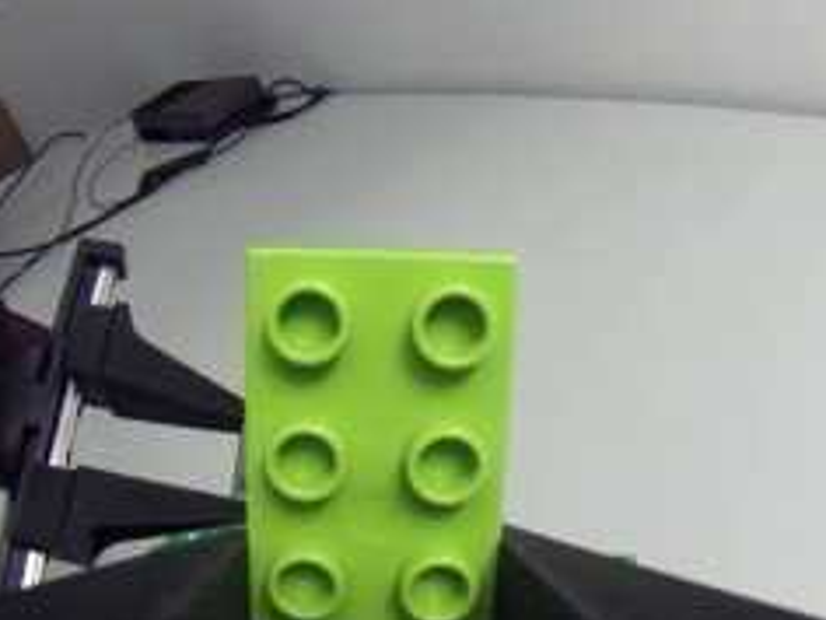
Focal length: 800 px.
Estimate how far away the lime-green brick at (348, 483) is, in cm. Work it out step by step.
True span ≈ 3.1 cm
Opposite edges: (249, 478), (500, 491)
Apparent span = √((500 − 249)² + (491 − 478)²) = 251 px
Depth = focal length × true span / apparent span = 800 × 3.1 / 251 = 9.9 cm
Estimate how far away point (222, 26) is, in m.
1.185
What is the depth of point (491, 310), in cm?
9.2
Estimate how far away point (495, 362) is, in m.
0.095
